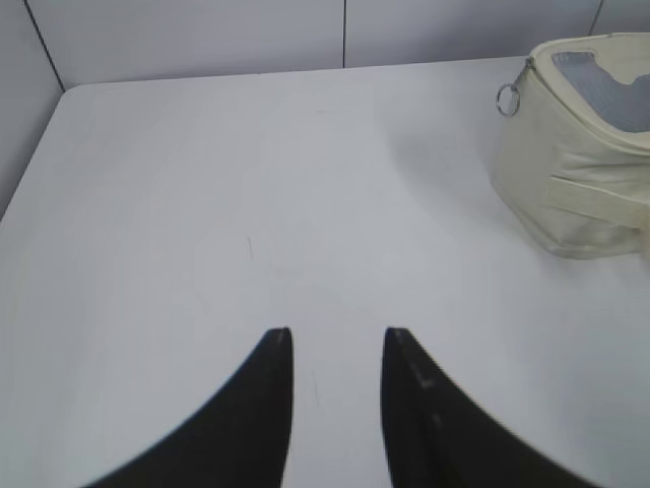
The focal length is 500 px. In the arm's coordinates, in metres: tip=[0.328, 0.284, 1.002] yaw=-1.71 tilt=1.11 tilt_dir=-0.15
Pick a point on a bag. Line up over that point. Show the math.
Bag: pixel (574, 178)
Going straight down, the gripper lands: below the image
Error right in the image: about 0.196 m
Error up in the image: about 0.245 m
Image right, in the arm's axes = (cos(yaw), sin(yaw)) = (cos(-1.71), sin(-1.71)) = (-0.139, -0.990)
Image up, in the arm's axes = (-sin(yaw), cos(yaw)) = (0.990, -0.139)
Move = error right * image right + error up * image up = 0.196 * (-0.139, -0.990) + 0.245 * (0.990, -0.139) = (0.215, -0.228) m
Goal = tip + move = (0.328, 0.284) + (0.215, -0.228) = (0.543, 0.056) m
Distance to move = sqrt(0.215^2 + (-0.228)^2) = 0.313 m
Already lined up (within 0.02 m)? 0.313 >= 0.02, so no
